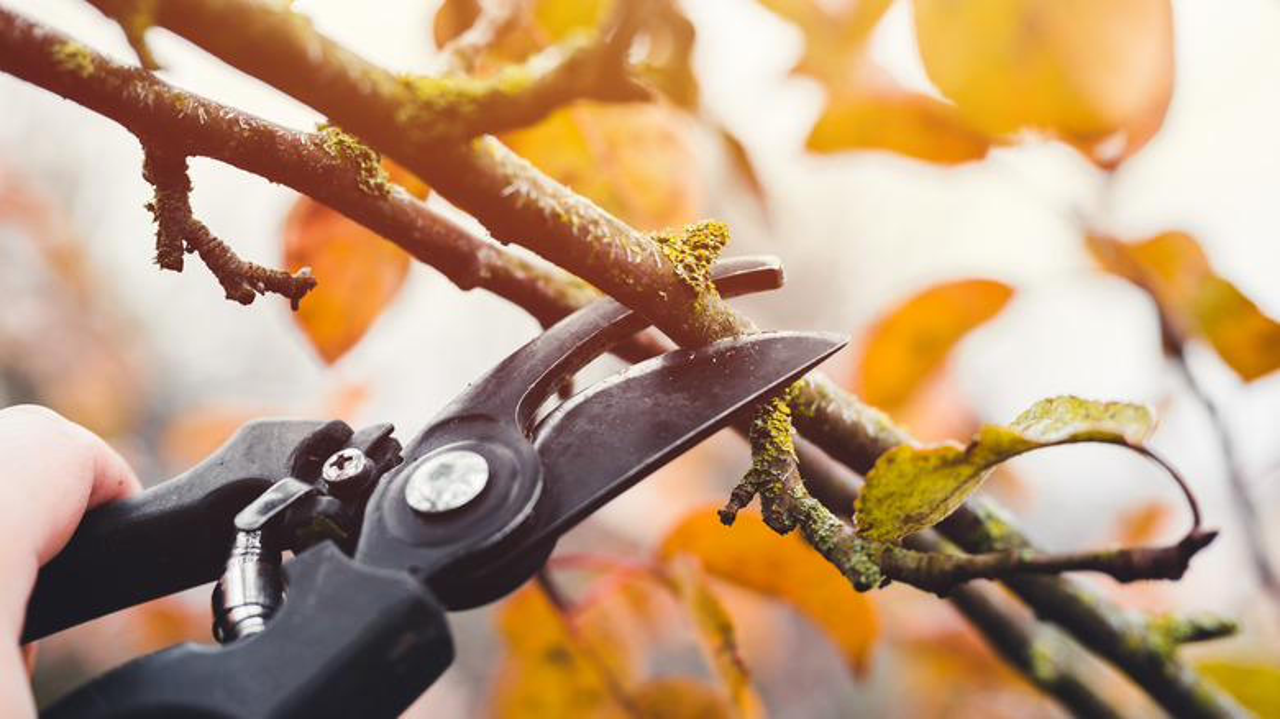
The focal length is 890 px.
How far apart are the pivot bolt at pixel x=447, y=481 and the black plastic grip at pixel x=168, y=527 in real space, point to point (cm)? 5.5 cm
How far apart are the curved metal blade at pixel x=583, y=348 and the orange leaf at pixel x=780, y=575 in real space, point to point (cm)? 9.8 cm
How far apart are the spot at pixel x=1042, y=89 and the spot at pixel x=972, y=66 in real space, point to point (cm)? 1.7 cm
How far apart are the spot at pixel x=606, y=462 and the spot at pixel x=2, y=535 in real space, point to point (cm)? 9.3 cm
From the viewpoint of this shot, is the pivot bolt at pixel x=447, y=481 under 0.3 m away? yes
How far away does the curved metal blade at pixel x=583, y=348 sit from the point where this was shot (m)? 0.152 m
